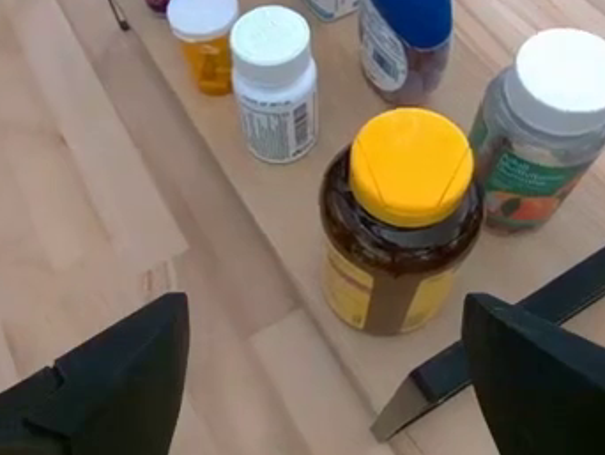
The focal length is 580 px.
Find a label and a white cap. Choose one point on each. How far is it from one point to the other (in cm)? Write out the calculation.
Label: at (280, 123), depth ~ 34.4 cm
White cap: at (568, 82), depth ~ 25.6 cm
Offset across the image ~ 12.9 cm
Depth offset = 34.4 - 25.6 = 8.8 cm
Straight-line distance = sqrt(offset across the image**2 + depth offset**2) = sqrt(12.9**2 + 8.8**2) = 15.6 cm
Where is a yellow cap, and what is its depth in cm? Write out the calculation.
Location: (411, 151)
Opposite edges: (351, 168), (473, 168)
Size in the image = 473 - 351 = 122 px
Physical size ~ 4.6 cm
Depth = focal length * physical size / size in the image = 580 * 4.6 / 122 = 21.9 cm
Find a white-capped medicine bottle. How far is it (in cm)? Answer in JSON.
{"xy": [273, 62], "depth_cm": 30.3}
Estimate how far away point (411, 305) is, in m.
0.274
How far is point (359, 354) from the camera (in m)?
0.323
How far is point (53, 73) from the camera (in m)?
0.494
